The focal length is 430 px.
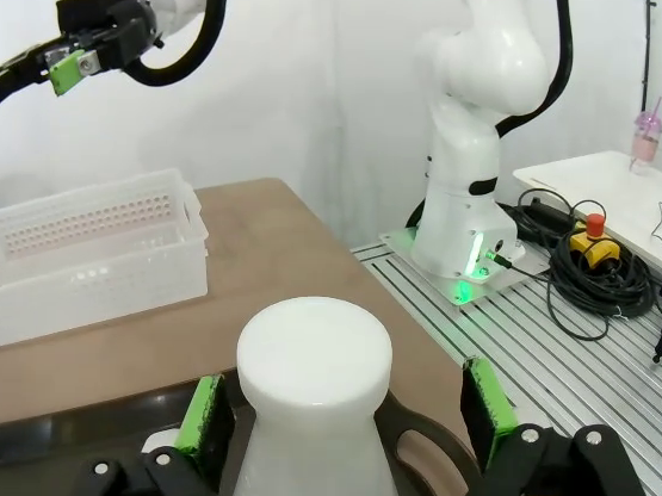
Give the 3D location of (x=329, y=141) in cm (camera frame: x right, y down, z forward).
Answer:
(-0.4, -36.8, 146.7)

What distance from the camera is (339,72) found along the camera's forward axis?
52.91 inches

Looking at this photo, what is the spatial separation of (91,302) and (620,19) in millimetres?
2406

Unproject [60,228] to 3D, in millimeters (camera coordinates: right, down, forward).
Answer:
(-357, -27, 496)

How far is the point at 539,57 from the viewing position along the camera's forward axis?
525 millimetres

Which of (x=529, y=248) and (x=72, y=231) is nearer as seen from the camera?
(x=72, y=231)

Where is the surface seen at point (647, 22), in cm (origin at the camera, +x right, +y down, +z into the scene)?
(175.0, -125.7, 170.3)

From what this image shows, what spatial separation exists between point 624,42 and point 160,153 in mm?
2207

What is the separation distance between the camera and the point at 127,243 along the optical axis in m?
0.51

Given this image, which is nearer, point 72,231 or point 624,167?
point 72,231

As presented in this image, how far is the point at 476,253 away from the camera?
70.0 centimetres

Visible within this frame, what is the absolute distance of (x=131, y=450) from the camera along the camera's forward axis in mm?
266

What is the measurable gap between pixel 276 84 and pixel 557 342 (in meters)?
1.08

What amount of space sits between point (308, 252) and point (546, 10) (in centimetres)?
161.7

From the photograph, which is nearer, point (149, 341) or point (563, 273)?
point (149, 341)

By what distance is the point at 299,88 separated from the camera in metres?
1.32

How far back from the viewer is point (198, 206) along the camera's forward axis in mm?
441

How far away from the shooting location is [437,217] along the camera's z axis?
0.72 m

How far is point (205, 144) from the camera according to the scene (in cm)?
124.4

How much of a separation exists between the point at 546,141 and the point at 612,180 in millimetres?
836

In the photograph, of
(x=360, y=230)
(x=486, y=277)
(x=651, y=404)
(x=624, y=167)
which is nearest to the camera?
(x=651, y=404)

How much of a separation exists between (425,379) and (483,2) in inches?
20.00

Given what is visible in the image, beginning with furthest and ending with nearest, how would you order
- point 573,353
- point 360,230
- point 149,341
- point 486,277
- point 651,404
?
point 360,230 > point 486,277 > point 573,353 > point 651,404 > point 149,341
